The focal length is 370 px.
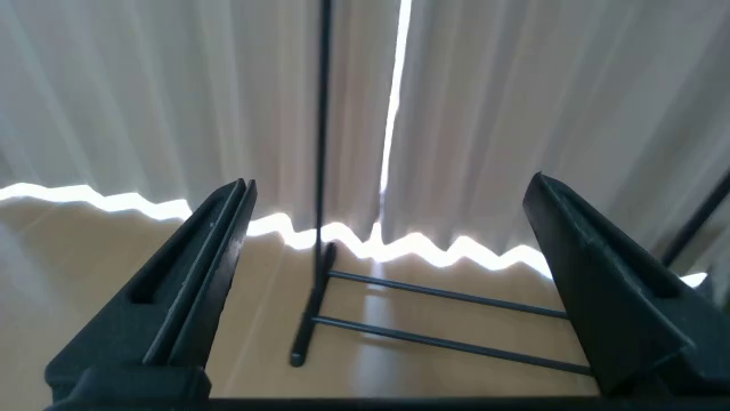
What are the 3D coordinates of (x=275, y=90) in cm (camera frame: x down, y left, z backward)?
(-32.3, 23.4, -102.6)

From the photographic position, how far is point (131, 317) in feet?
0.42

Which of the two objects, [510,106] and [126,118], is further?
[126,118]

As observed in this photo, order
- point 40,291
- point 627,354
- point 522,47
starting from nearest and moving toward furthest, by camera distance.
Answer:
1. point 627,354
2. point 522,47
3. point 40,291

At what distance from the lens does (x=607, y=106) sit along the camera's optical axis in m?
0.91

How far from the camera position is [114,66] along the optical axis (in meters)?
1.04

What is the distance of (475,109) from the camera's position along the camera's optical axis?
0.97 metres

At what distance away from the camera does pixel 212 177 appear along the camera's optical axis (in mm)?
1236

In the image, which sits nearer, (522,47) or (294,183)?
(522,47)

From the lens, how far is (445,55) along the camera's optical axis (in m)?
0.91

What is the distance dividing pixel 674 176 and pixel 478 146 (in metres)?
0.52

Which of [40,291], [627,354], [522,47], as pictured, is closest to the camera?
[627,354]

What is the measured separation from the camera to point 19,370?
0.88 metres

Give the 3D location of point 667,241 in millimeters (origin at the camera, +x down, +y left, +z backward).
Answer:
(103, -931, -1104)

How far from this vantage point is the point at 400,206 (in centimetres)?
119.8

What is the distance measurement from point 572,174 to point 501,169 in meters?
0.19

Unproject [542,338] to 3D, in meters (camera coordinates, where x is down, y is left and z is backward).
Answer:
(0.371, -0.516, -1.038)

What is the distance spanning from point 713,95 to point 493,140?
19.10 inches

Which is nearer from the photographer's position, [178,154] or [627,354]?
[627,354]

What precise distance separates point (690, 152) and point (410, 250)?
2.630 ft

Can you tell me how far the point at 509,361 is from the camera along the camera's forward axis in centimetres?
98.1

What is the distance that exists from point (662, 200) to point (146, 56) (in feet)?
4.85

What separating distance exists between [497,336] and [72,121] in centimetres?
146.2
